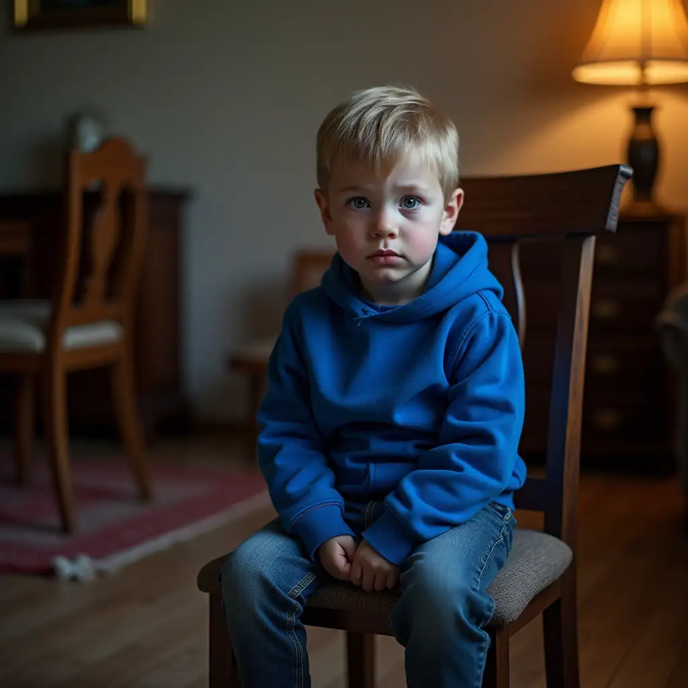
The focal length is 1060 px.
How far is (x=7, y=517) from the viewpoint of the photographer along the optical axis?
2840 millimetres

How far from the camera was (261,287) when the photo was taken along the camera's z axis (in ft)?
13.8

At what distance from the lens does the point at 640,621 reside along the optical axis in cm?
208

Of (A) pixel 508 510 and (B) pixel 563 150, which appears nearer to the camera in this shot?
(A) pixel 508 510

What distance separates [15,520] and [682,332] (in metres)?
1.78

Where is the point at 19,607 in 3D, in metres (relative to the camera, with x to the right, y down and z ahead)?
(-0.67, 0.54, 2.19)

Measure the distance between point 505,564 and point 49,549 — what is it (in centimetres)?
162

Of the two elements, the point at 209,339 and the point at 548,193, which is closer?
the point at 548,193

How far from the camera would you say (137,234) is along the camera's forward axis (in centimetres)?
300

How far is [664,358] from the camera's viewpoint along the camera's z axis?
3352mm

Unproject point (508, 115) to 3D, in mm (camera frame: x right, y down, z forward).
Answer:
(586, -813, 3775)

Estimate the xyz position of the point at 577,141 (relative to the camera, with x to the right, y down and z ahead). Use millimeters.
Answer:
(814, -706, 3705)

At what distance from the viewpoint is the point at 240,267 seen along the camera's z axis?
167 inches

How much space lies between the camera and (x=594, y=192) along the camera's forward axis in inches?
54.5

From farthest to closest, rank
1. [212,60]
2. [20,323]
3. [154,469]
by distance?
[212,60] > [154,469] > [20,323]

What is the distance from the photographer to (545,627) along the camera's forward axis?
1408 mm

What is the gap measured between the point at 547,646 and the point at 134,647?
0.88 metres

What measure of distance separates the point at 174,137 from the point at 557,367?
319 cm

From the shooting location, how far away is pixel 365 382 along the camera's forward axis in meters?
1.26

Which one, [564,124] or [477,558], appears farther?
[564,124]

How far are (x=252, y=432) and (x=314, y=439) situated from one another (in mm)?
2253

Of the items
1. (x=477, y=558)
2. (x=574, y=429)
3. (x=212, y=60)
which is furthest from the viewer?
(x=212, y=60)

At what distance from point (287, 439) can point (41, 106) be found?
3.62 m
